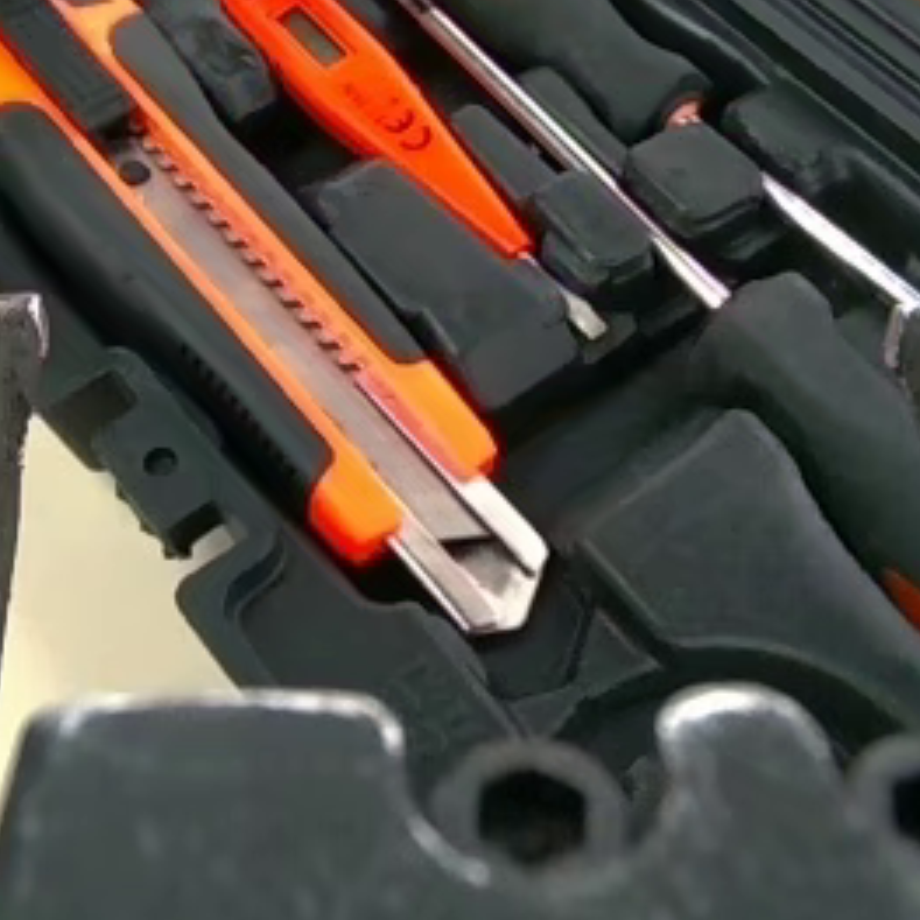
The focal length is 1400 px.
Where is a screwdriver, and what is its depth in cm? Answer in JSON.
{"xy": [344, 78], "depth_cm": 24.7}
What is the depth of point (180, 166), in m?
0.232
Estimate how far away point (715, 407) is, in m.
0.211
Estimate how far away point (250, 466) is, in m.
0.203
